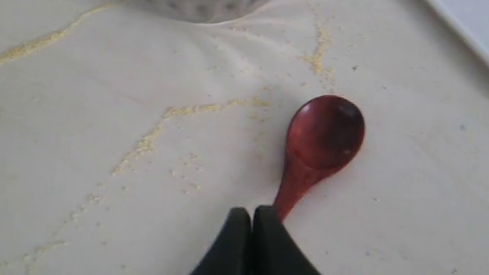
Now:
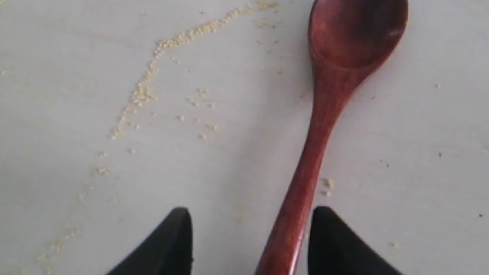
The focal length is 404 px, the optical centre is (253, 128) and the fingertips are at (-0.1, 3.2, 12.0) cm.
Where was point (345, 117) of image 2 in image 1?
[300, 206]
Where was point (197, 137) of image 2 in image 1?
[181, 191]
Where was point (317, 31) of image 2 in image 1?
[294, 134]
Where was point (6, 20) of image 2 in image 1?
[49, 59]
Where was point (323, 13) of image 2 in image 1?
[301, 122]
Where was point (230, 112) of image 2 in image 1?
[213, 178]
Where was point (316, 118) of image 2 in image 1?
[279, 200]
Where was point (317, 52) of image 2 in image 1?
[291, 150]
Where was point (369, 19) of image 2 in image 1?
[334, 136]
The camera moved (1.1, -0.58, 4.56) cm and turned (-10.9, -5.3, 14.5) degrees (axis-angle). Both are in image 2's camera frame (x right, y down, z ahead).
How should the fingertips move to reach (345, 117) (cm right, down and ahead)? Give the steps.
Match in image 1: (300, 206)
Lens distortion: small
Corrected for the turn = (300, 206) rotated by (10.9, 5.3, -14.5) degrees = (346, 111)
Shift in y = 111 - 117 = -6 px, too small to triangulate
Estimated depth ≈ 17.7 cm
Right of the camera = (x - centre x) * depth / focal length = (345 - 253) * 17.7 / 404 = 4.0 cm
Down from the camera = (y - centre y) * depth / focal length = (117 - 128) * 17.7 / 404 = -0.5 cm
From the fingertips = (right, down, depth) - fingertips = (4.0, -0.5, 17.7) - (-0.1, 3.2, 12.0) = (4.1, -3.7, 5.7) cm
Between the fingers? no
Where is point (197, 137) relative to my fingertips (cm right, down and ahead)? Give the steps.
Match in image 1: (181, 191)
Lens distortion: small
Corrected for the turn = (181, 191) rotated by (10.9, 5.3, -14.5) degrees = (228, 125)
Shift in x = 228 - 197 = 31 px
Pixels from centre = 228 - 253 = -25 px
Depth = (focal length * move right - pixels from centre * move ahead) / shift = (404 * 1.1 - (-25) * 4.56) / 31 = (444.4 - (-114)) / 31 = 558.4 / 31 = 18.0 cm
Right of the camera = (x - centre x) * depth / focal length = (197 - 253) * 18.0 / 404 = -2.5 cm
Down from the camera = (y - centre y) * depth / focal length = (137 - 128) * 18.0 / 404 = 0.4 cm
From the fingertips = (right, down, depth) - fingertips = (-2.5, 0.4, 18.0) - (-0.1, 3.2, 12.0) = (-2.4, -2.8, 6.0) cm
Between the fingers? no
